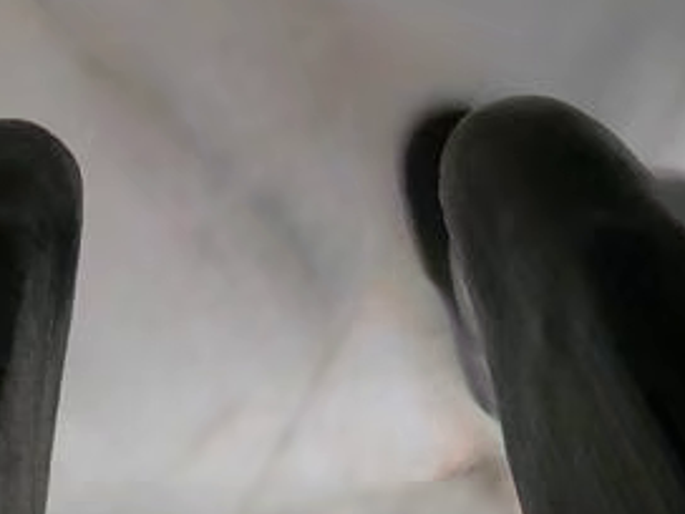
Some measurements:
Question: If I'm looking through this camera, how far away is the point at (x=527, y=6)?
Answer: 614 mm.

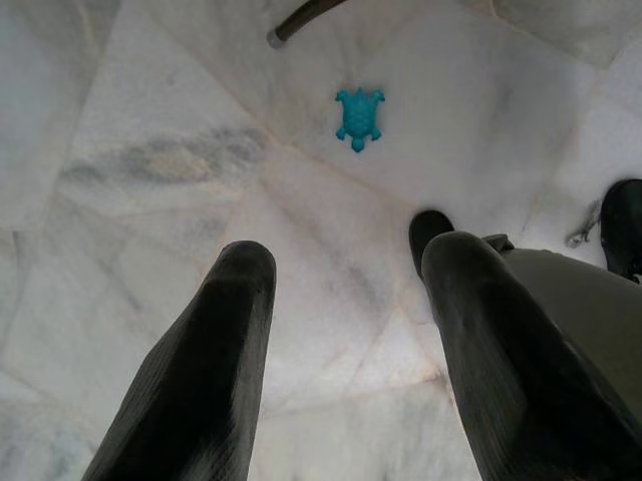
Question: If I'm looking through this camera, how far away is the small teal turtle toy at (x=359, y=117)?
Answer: 595 mm.

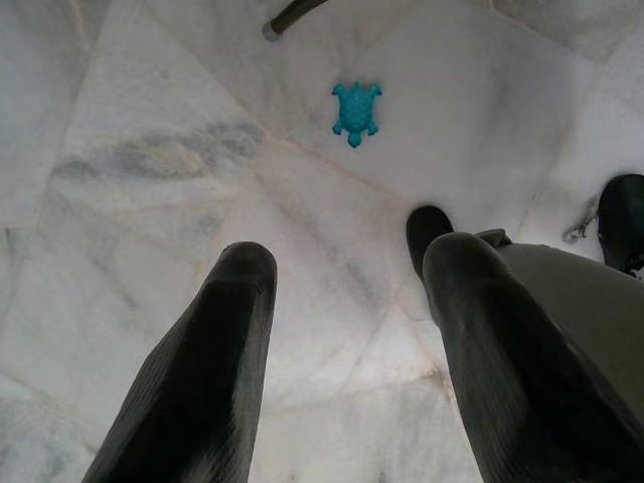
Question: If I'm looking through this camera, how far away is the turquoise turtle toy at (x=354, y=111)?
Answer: 589 mm.

